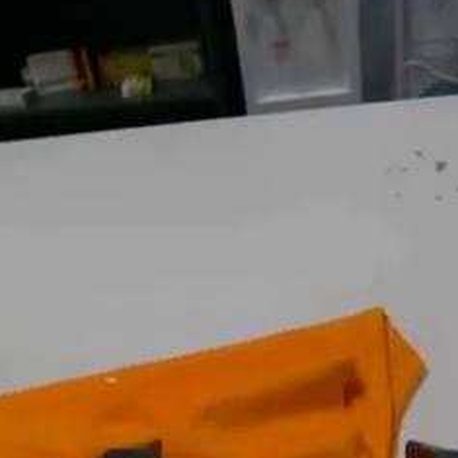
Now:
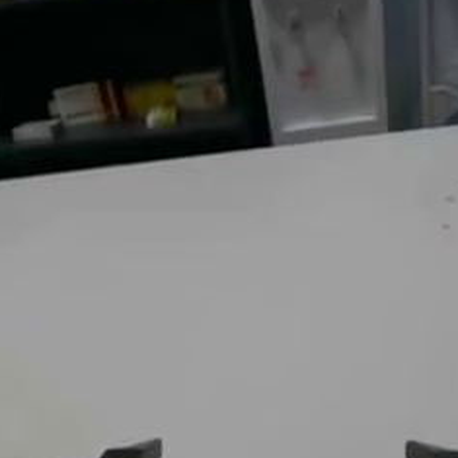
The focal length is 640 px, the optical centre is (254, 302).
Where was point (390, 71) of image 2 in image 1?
[366, 44]
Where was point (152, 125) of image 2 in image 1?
[127, 94]
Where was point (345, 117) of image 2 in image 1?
[320, 90]
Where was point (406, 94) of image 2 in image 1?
[380, 68]
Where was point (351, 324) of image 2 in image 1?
[305, 286]
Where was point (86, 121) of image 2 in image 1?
[60, 89]
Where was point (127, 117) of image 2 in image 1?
[102, 86]
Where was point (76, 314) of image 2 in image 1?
[45, 276]
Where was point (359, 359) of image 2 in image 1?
[311, 318]
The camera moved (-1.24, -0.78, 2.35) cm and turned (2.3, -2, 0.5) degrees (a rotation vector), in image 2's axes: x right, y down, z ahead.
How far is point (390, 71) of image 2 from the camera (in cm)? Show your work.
In image 1: (366, 44)
Lens distortion: small
Without the rotation = (366, 44) rotated by (-2.3, 2, -0.5) degrees = (385, 71)
Disparity in x = 385 - 390 = -5 px, too small to triangulate
Depth ~ 186.6 cm
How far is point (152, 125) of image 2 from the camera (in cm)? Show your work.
In image 1: (127, 94)
Lens distortion: small
Without the rotation = (127, 94) rotated by (-2.3, 2, -0.5) degrees = (150, 124)
Disparity in x = 150 - 152 = -2 px, too small to triangulate
Depth ~ 178.8 cm
